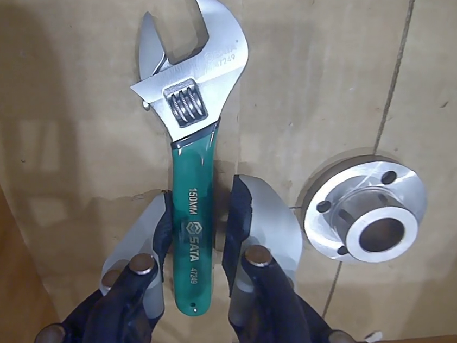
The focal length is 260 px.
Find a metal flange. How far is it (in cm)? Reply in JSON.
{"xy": [365, 216], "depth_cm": 10.2}
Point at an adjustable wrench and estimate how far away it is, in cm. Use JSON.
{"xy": [192, 101], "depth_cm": 9.8}
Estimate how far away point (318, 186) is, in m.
0.11
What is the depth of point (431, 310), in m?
0.16
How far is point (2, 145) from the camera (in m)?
0.11
